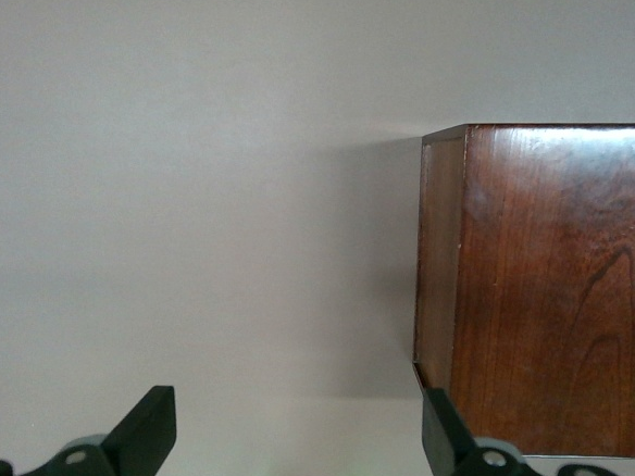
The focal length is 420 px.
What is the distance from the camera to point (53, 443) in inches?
27.90

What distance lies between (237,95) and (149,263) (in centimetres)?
28.4

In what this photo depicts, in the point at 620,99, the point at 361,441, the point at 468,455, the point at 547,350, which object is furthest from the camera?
the point at 361,441

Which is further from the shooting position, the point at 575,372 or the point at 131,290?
the point at 131,290

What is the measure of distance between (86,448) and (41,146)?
0.640 metres

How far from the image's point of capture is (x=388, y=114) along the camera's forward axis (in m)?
0.589

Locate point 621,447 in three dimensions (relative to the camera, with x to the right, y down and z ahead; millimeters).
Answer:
(321, 221, 429)

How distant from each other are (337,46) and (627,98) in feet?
1.317

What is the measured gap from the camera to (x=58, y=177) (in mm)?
629

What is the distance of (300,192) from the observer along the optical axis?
61.5cm

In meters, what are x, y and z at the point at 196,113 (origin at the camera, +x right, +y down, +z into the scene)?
(-0.171, -0.176, 0.603)

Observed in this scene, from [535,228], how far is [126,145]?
54.6 cm

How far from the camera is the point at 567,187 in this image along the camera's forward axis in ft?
1.269

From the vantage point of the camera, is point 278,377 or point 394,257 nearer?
point 394,257

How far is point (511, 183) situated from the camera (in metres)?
0.389

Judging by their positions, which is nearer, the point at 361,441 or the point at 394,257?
the point at 394,257

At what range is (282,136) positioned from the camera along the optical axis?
60.2 centimetres

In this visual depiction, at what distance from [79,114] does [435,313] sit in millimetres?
562

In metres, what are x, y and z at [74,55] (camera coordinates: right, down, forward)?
(-0.339, -0.254, 0.598)

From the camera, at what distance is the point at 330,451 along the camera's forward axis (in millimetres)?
686

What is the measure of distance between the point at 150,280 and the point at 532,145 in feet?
1.798

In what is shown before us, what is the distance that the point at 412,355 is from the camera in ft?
2.126

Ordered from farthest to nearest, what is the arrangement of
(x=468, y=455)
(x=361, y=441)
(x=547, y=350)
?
(x=361, y=441)
(x=547, y=350)
(x=468, y=455)
